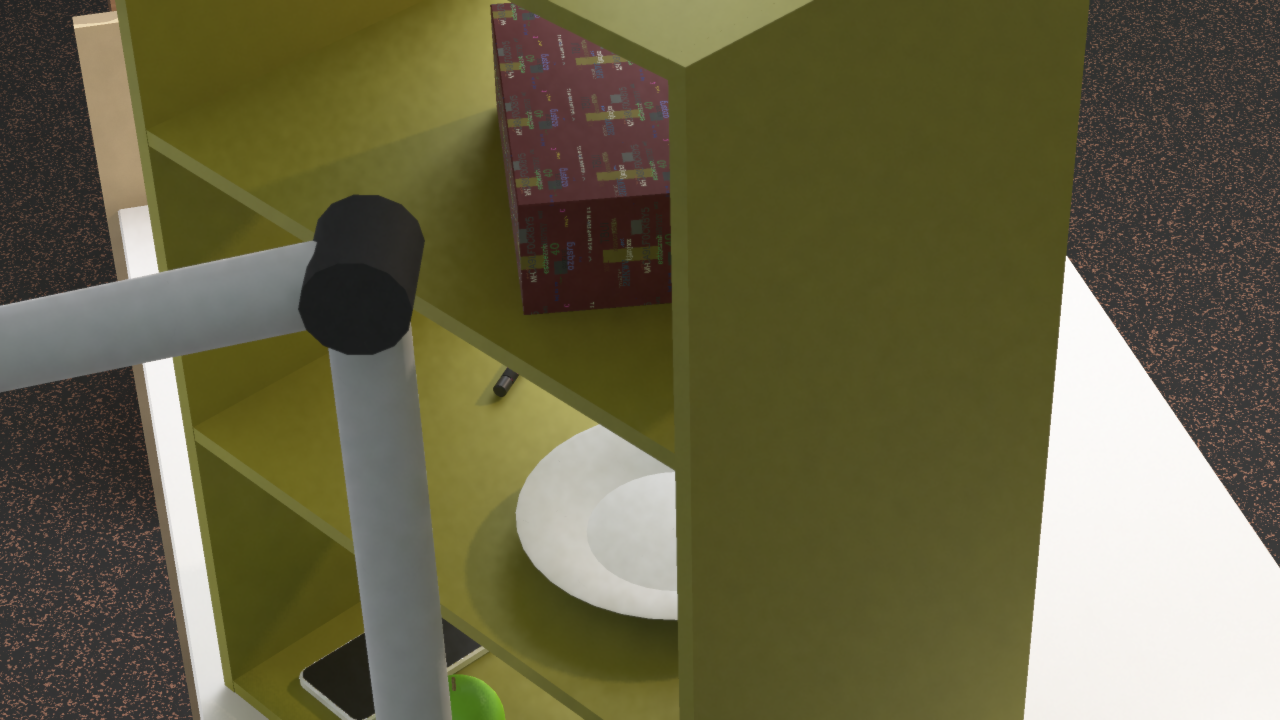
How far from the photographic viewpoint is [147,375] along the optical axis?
2054 millimetres

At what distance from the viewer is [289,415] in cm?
163.6

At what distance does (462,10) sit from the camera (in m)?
1.604

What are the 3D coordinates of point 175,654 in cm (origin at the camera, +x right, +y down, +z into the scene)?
(-52.7, 33.4, 295.8)

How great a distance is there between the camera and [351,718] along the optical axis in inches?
67.53

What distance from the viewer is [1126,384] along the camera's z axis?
6.618ft

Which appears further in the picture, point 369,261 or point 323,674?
point 323,674

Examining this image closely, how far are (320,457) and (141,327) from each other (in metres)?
0.399

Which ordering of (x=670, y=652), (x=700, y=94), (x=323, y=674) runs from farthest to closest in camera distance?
(x=323, y=674)
(x=670, y=652)
(x=700, y=94)

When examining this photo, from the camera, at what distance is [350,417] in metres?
1.243

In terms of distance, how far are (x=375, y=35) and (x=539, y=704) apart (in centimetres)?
46.2

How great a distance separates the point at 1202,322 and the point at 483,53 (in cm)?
204.7

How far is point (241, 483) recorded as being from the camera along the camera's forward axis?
168.2 centimetres

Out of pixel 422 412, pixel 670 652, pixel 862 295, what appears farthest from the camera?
pixel 422 412

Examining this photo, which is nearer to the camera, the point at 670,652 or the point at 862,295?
the point at 862,295

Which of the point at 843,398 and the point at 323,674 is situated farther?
the point at 323,674

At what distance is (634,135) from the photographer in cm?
135.4

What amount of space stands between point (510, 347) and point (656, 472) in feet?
0.903

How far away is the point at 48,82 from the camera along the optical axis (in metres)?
3.991

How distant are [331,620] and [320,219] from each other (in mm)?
632

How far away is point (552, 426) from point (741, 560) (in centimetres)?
33.2

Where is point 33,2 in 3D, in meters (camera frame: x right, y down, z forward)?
(-0.975, -0.575, 4.196)

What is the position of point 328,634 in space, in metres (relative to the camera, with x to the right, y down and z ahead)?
(-0.214, 0.189, 1.793)
